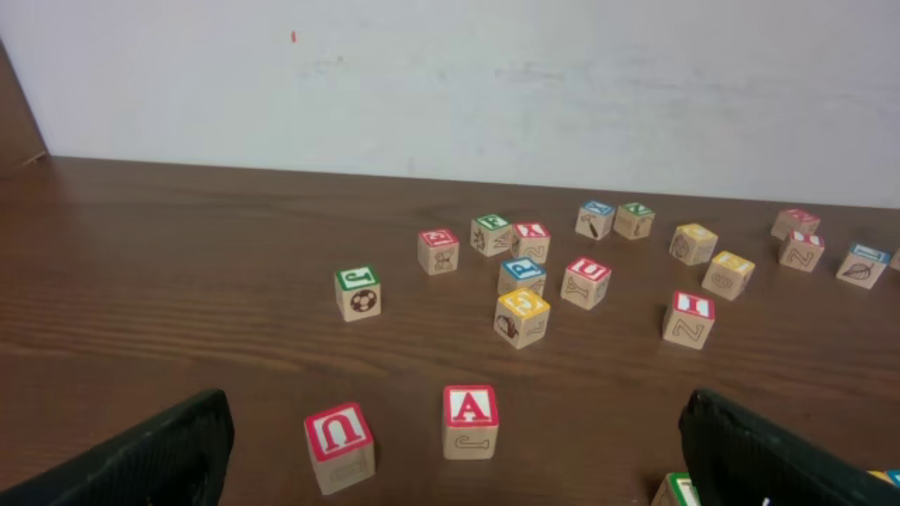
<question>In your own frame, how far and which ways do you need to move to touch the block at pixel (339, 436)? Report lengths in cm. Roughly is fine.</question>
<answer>6 left, 12 down and 10 forward</answer>
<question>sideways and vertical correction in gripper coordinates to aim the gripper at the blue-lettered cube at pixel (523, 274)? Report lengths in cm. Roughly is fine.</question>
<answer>6 right and 11 down</answer>
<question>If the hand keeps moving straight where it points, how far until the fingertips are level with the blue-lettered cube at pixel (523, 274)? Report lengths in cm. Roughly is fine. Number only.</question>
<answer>26</answer>
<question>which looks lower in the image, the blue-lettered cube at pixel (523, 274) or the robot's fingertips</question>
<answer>the robot's fingertips</answer>
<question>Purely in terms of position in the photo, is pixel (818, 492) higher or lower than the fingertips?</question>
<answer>lower</answer>
